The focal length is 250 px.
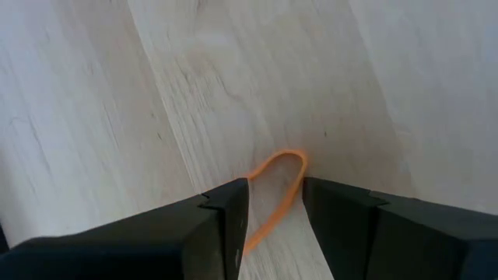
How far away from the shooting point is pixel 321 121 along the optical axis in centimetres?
9.8

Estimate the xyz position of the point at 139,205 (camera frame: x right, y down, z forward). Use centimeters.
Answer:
(-5.6, 3.2, 12.7)

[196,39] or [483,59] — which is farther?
[196,39]

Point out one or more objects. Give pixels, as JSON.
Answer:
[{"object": "orange rubber band", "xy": [272, 193]}]

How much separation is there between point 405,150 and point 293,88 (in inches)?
1.85

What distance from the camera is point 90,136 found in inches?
5.15

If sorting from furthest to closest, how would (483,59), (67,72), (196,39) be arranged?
1. (67,72)
2. (196,39)
3. (483,59)

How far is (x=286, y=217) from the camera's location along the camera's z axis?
0.348 feet

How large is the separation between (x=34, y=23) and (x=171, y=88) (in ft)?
0.29

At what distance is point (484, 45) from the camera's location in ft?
0.26

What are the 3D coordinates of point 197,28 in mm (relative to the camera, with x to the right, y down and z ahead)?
(-23, -49, 107)

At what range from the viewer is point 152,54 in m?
0.12

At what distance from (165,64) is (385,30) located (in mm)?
90

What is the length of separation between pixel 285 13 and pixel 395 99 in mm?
52

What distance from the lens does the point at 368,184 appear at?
95mm

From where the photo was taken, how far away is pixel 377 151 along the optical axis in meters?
0.09

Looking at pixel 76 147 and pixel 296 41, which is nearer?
pixel 296 41

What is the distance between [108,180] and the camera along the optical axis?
0.13 meters
